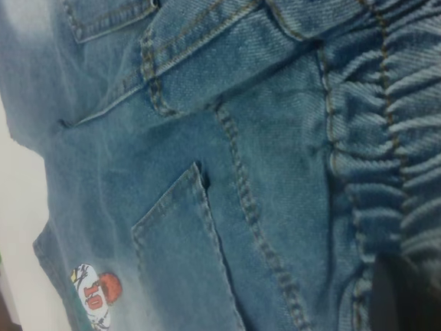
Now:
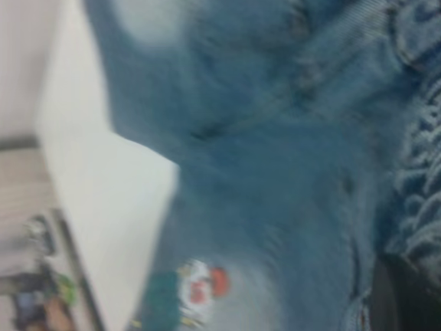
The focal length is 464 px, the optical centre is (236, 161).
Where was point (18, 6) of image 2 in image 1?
out of view
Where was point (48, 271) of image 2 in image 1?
out of view
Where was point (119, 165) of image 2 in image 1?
[25, 161]
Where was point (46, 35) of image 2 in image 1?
out of view
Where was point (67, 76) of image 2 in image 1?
out of view
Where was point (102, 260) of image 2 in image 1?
[12, 250]
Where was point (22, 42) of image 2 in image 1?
out of view
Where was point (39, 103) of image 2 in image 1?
out of view
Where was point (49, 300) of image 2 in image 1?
out of view
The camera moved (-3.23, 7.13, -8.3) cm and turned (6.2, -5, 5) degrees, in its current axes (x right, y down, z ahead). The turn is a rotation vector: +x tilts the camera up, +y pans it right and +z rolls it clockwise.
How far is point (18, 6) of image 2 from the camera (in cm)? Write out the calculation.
Match in image 1: out of view, so can't triangulate
Estimated depth ~ 67.6 cm
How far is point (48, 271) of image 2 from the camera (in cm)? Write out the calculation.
Match in image 1: out of view, so can't triangulate
Estimated depth ~ 205.2 cm
